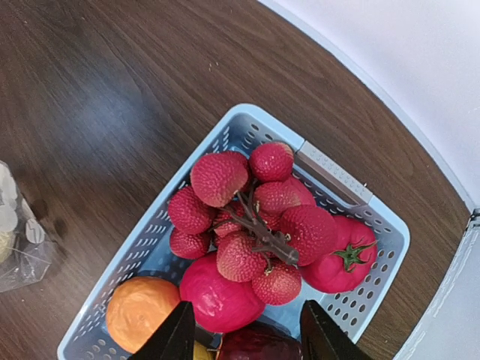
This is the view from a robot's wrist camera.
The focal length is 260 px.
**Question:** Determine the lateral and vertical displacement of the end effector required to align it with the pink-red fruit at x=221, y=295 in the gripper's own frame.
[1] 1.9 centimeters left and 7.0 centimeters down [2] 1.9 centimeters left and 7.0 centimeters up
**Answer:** [1] 1.9 centimeters left and 7.0 centimeters down

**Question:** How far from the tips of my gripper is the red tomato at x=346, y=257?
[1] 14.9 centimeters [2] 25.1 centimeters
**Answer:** [1] 14.9 centimeters

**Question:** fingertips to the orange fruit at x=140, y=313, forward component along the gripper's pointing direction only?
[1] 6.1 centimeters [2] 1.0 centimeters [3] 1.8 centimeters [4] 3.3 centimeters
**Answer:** [1] 6.1 centimeters

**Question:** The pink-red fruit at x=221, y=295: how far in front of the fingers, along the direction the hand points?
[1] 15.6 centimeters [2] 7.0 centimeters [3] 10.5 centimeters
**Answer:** [2] 7.0 centimeters

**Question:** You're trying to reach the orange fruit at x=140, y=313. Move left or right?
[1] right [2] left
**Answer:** [2] left

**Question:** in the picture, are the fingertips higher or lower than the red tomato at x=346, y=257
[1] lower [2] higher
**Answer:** [1] lower

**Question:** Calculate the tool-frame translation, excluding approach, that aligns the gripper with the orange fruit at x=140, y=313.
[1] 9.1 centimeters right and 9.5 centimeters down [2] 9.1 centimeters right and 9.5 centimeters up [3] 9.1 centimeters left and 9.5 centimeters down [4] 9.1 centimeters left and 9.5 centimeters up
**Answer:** [3] 9.1 centimeters left and 9.5 centimeters down

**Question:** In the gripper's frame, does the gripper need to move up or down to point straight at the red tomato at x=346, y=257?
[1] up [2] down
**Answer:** [2] down

